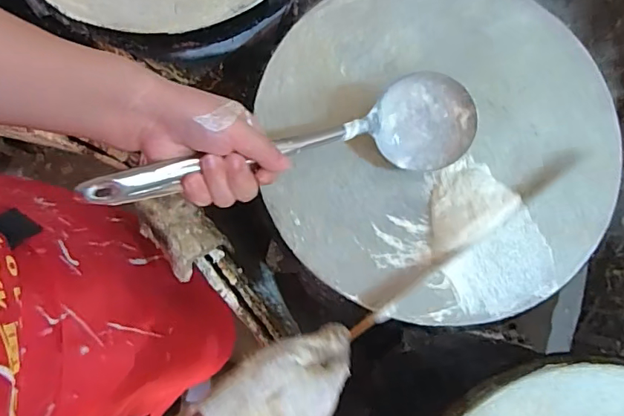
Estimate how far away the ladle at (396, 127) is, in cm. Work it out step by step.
Opposite edges: (92, 203), (458, 82)
Real size ≈ 31.8 cm
Size in pixels = √((458 - 92)² + (203 - 82)²) = 385 px
Focal length ≈ 490 px
Distance = focal length · real size / size in pixels = 490 · 31.8 / 385 = 40.5 cm
